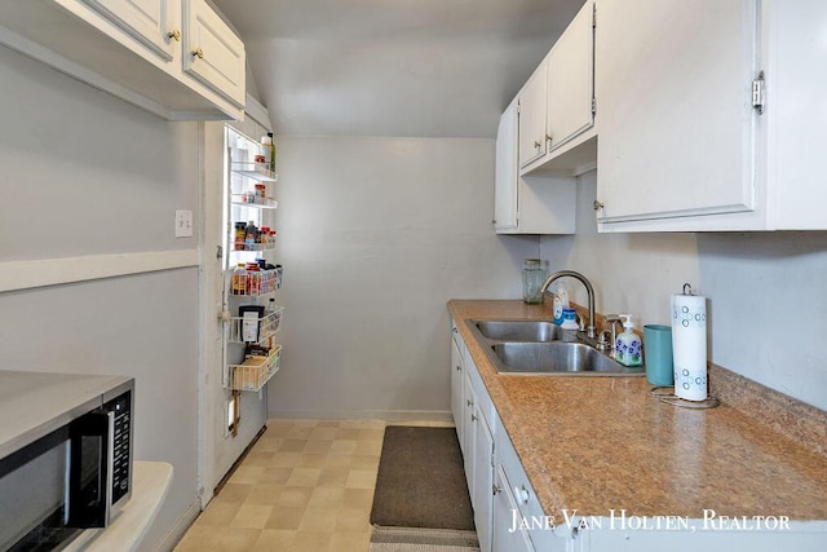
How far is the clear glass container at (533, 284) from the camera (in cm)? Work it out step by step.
Edges: (534, 258), (534, 304)
Real size: about 30.7 cm
Size in the image = 304 - 258 = 46 px
Focal length: about 480 px
Depth = focal length * real size / size in the image = 480 * 30.7 / 46 = 320.3 cm
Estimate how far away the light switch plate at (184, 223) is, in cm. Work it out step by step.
Edges: (184, 209), (184, 237)
Real size: about 11.4 cm
Size in the image = 237 - 209 = 28 px
Depth = focal length * real size / size in the image = 480 * 11.4 / 28 = 195.4 cm
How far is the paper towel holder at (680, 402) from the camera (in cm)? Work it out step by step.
Edges: (650, 389), (718, 406)
Real size: about 18.7 cm
Size in the image = sqrt((718 - 650)^2 + (406 - 389)^2) = 70 px
Depth = focal length * real size / size in the image = 480 * 18.7 / 70 = 128.2 cm
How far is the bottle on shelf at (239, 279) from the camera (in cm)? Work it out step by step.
Edges: (238, 263), (238, 295)
Real size: about 15.9 cm
Size in the image = 295 - 263 = 32 px
Depth = focal length * real size / size in the image = 480 * 15.9 / 32 = 238.5 cm
